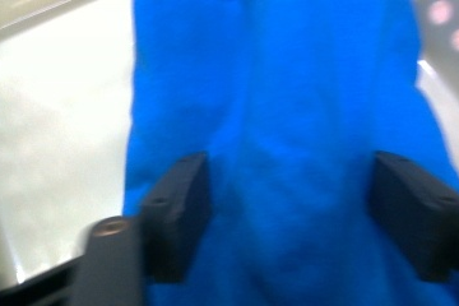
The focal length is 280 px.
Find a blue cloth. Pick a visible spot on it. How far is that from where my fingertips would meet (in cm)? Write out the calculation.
Where the fingertips would meet: pixel (286, 171), depth: about 11.4 cm
Blue cloth: pixel (274, 80), depth: about 8.7 cm
Ahead = object depth - fingertip depth = 8.7 - 11.4 = -2.7 cm
Right of the fingertips: about -0.6 cm
Down from the fingertips: about -3.0 cm
Distance = sqrt(ahead^2 + right^2 + down^2) = sqrt((-2.7)^2 + (-0.6)^2 + (-3.0)^2) = 4.1 cm
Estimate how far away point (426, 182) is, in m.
0.072
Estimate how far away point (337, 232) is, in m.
0.080
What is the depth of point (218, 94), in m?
0.095
